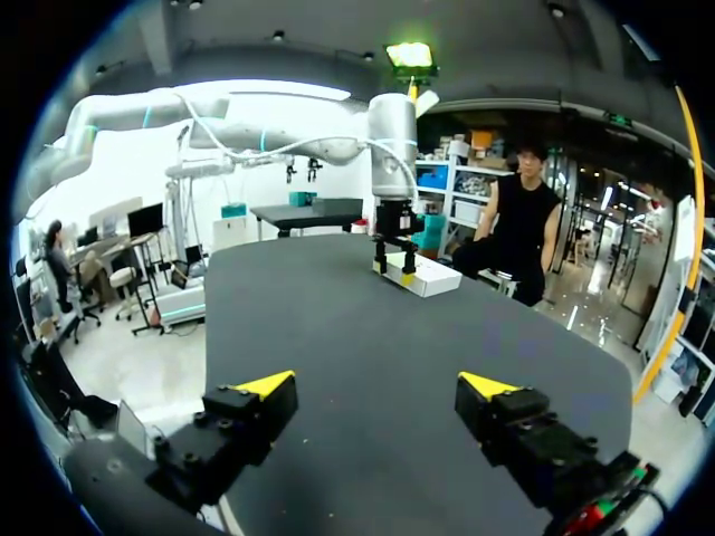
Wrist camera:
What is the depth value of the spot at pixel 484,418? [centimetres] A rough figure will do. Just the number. 8
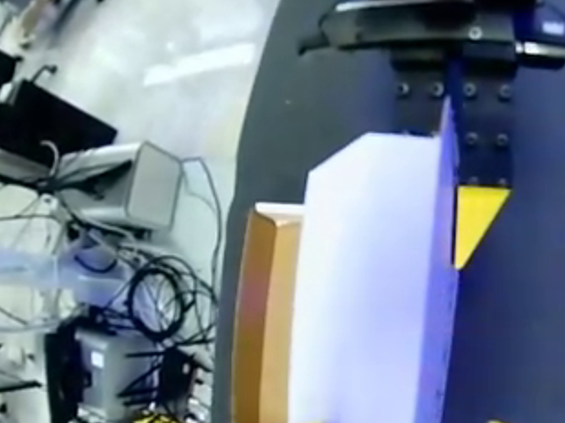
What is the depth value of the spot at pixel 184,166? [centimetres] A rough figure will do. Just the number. 122
